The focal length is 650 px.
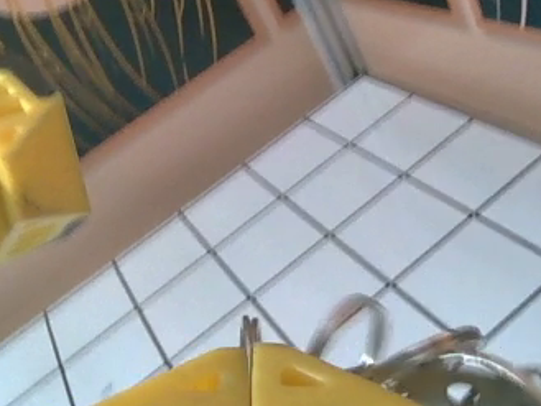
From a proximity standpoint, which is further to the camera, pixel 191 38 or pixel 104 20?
pixel 191 38

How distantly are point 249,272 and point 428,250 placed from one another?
0.185 metres

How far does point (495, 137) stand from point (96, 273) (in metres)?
0.482

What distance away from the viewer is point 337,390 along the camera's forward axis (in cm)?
7.8

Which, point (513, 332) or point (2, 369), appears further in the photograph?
point (2, 369)

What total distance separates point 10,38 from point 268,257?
1.223 ft

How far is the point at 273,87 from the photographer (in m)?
0.866

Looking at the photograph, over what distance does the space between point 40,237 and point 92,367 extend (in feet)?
1.790

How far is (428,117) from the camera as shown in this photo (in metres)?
0.728

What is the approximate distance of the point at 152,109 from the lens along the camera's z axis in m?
0.801

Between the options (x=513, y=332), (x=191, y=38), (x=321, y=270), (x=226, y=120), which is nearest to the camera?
(x=513, y=332)

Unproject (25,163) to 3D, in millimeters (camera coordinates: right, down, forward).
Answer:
(-55, -9, 143)

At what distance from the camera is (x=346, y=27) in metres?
0.848

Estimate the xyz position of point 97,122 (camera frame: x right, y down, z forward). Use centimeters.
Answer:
(-21.1, -9.8, 77.6)

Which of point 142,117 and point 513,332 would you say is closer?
point 513,332

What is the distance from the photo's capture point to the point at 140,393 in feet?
0.254

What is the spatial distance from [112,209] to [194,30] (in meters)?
0.249

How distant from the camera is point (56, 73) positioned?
732 mm

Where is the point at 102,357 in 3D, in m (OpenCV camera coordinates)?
(-0.173, 0.158, 0.675)

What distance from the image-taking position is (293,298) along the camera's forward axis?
62.1 centimetres

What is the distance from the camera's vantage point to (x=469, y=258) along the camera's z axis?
22.21 inches

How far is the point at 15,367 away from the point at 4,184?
2.155 feet

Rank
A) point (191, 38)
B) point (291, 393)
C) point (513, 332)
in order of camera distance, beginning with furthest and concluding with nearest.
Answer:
point (191, 38) > point (513, 332) > point (291, 393)
